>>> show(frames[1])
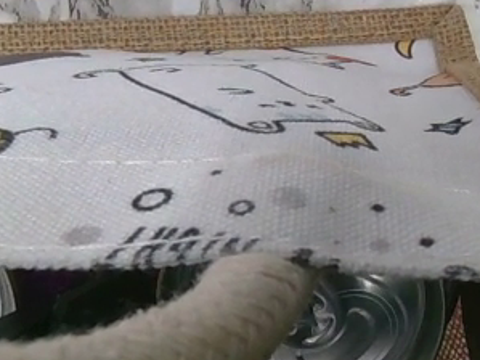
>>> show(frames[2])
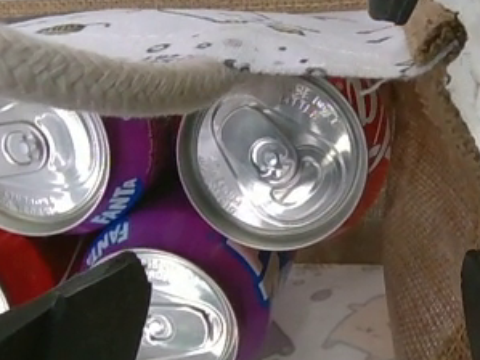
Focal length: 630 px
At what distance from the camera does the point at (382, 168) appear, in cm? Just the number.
18.0
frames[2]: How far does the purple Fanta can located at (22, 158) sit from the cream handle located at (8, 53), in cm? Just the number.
11.0
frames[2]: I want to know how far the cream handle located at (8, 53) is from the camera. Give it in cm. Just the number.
8.9
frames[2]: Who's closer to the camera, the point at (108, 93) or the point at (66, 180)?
point at (108, 93)
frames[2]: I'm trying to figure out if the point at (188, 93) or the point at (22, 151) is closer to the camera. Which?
point at (188, 93)
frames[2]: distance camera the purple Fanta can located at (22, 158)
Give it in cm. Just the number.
19.4
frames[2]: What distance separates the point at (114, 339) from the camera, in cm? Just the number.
13.4
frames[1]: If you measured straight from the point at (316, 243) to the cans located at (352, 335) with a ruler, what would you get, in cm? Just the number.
4.9
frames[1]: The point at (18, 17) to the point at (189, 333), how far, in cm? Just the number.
18.9
